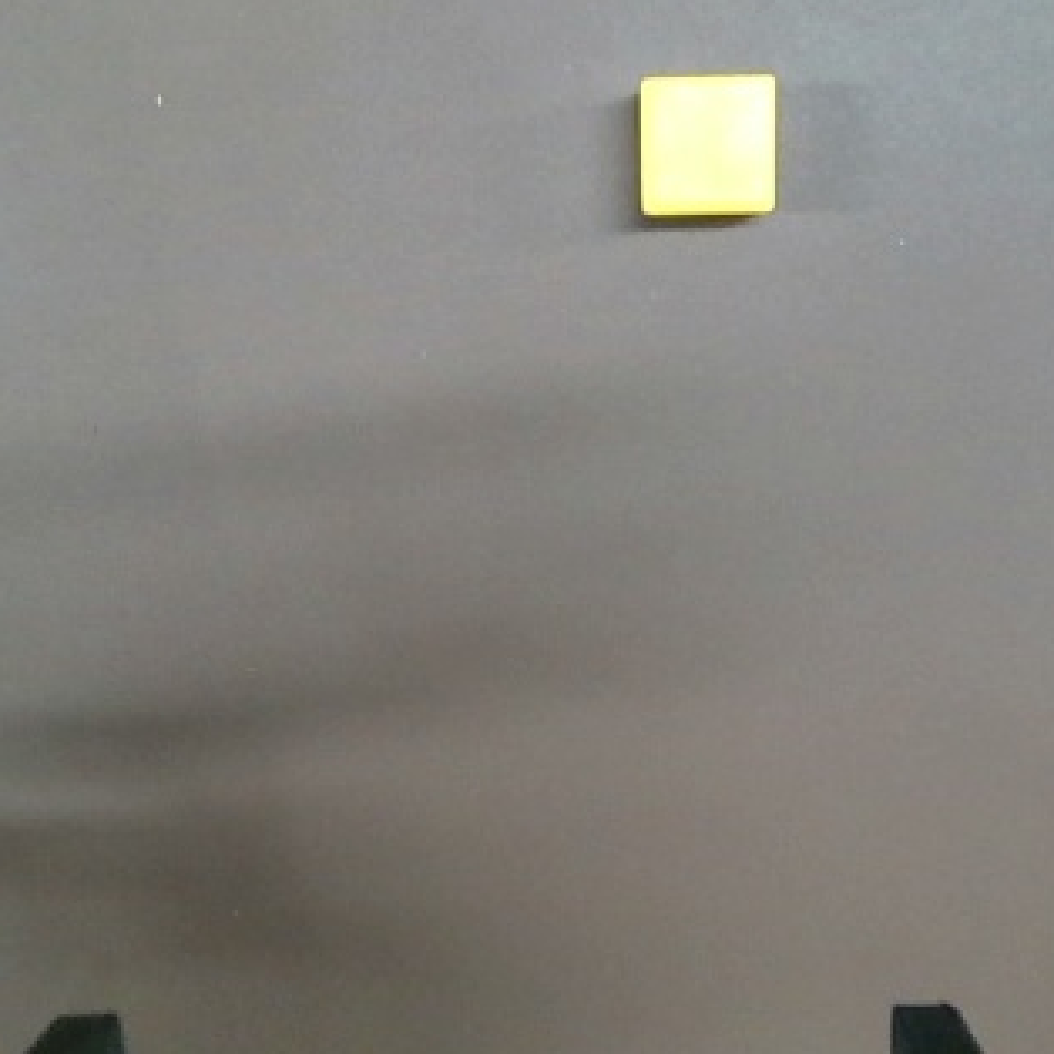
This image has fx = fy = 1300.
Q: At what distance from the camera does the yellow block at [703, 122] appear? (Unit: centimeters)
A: 49.4 centimeters
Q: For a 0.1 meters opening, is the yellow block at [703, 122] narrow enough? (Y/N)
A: Y
